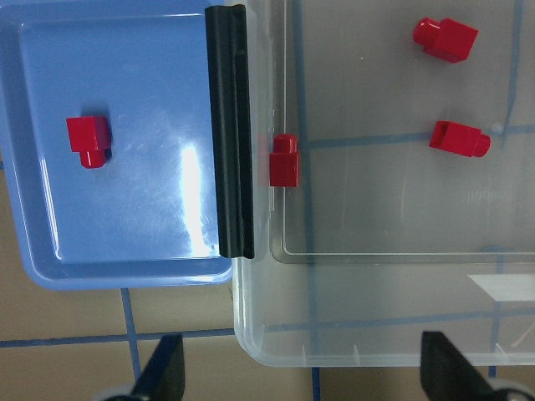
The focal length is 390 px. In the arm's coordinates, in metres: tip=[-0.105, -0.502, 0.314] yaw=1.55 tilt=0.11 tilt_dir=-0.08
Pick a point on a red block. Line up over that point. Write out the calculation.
Red block: at (448, 39)
Where the gripper would land: (281, 192)
Gap right in the image ~ 0.173 m
Gap up in the image ~ 0.167 m
Image right, in the arm's axes = (cos(yaw), sin(yaw)) = (cos(1.55), sin(1.55)) = (0.021, 1.000)
Image up, in the arm's axes = (-sin(yaw), cos(yaw)) = (-1.000, 0.021)
Move = gap right * image right + gap up * image up = 0.173 * (0.021, 1.000) + 0.167 * (-1.000, 0.021) = (-0.163, 0.177) m
New position = tip + move = (-0.105, -0.502) + (-0.163, 0.177) = (-0.268, -0.325) m
Distance to move = sqrt((-0.163)**2 + 0.177**2) = 0.241 m
Lined up before the move (within 0.02 m)? 0.241 >= 0.02, so no
